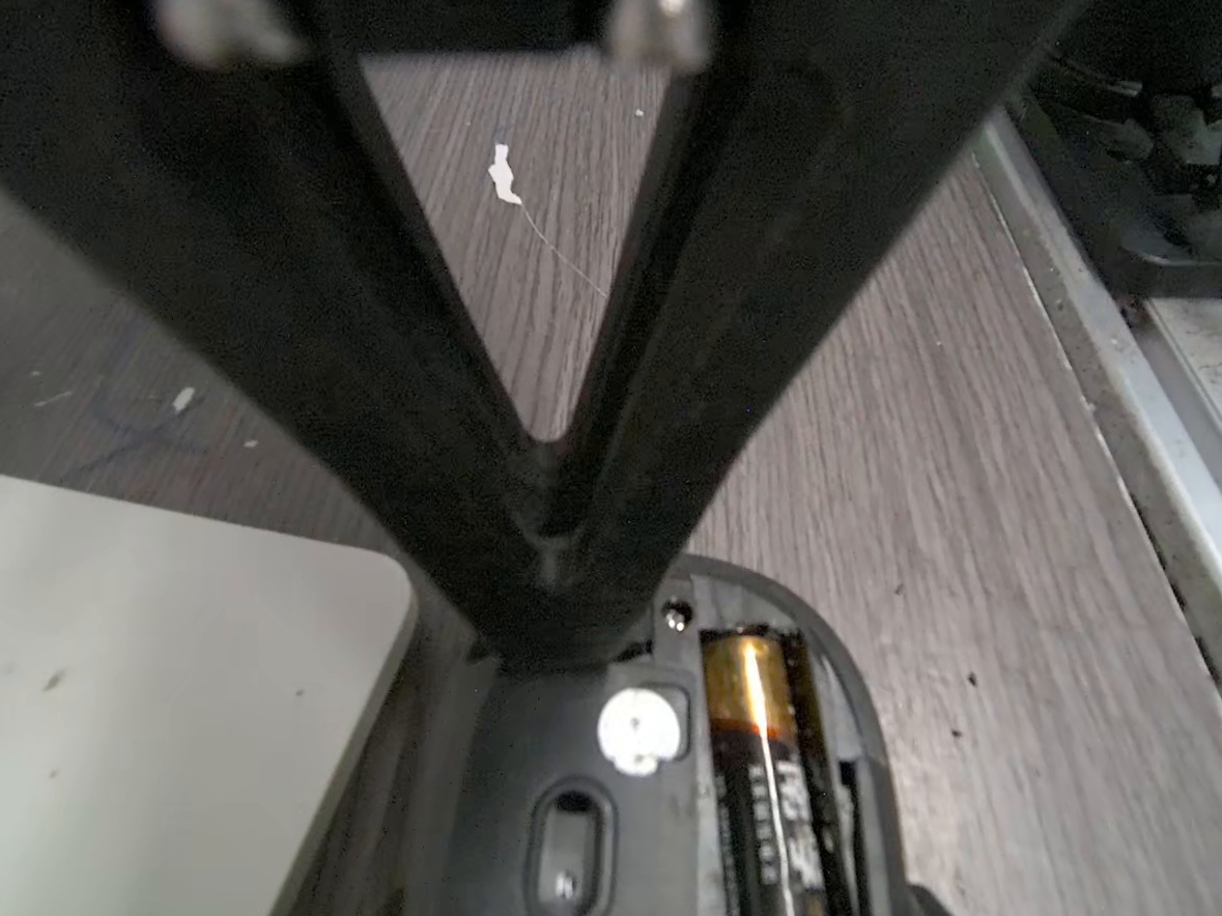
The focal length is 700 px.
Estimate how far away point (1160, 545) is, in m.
0.142
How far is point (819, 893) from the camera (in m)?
0.076
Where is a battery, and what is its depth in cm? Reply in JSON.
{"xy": [779, 905], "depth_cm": 7.4}
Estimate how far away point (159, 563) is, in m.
0.124
